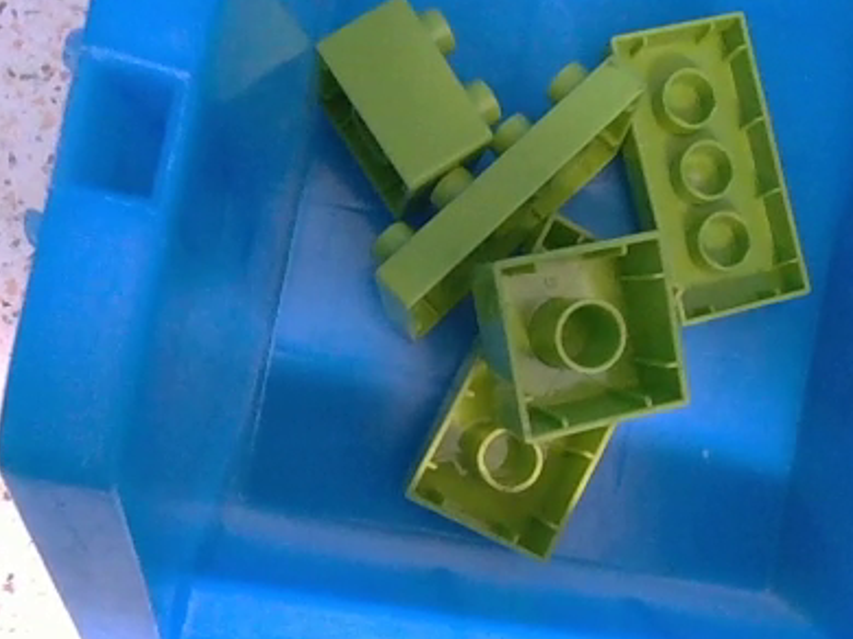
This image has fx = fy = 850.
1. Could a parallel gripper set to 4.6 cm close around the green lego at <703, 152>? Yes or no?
Yes.
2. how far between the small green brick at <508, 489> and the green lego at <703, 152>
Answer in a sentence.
The distance is about 8.8 cm.
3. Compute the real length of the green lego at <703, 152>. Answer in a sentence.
I make the green lego at <703, 152> about 6.4 cm.
